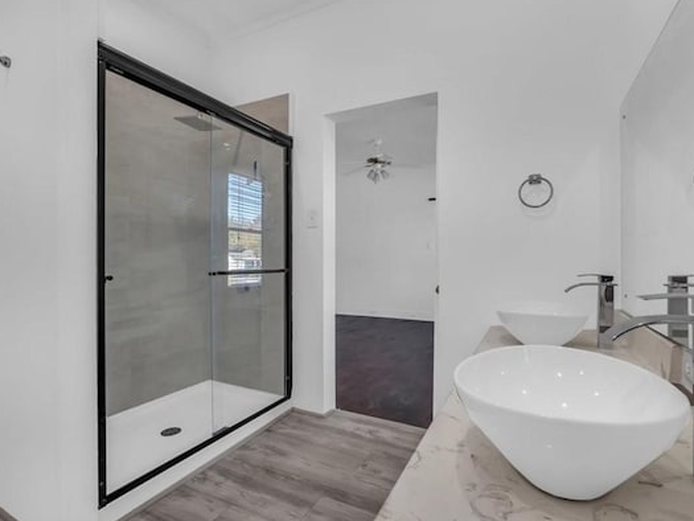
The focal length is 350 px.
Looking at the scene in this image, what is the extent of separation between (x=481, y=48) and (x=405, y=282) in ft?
15.0

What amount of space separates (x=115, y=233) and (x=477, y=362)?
247cm

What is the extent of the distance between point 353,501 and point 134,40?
122 inches

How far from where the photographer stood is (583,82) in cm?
174

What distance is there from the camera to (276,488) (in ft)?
5.71

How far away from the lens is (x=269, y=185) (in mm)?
2625

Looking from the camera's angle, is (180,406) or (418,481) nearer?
(418,481)

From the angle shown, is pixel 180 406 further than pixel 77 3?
Yes

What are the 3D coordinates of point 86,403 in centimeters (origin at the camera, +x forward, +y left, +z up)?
(141, 100, -55)

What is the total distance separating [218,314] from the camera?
2544 mm

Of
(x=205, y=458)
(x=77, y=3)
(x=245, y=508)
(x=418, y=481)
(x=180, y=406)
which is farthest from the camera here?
(x=180, y=406)

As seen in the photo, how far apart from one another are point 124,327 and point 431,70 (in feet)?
8.57

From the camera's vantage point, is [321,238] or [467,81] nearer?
[467,81]

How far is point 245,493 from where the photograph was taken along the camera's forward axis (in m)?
1.71

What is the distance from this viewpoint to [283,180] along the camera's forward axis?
260cm

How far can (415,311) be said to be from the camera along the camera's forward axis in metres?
6.16

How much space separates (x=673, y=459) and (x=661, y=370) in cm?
63

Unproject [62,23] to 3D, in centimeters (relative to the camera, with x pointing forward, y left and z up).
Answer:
(135, 103, 86)

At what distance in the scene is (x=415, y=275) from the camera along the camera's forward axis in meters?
6.17

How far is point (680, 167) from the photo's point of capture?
3.62 ft

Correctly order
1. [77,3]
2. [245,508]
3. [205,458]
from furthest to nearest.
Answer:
[205,458], [245,508], [77,3]

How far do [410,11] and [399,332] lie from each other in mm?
3956

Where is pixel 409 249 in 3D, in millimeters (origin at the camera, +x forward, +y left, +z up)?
(6220, -1125, 196)
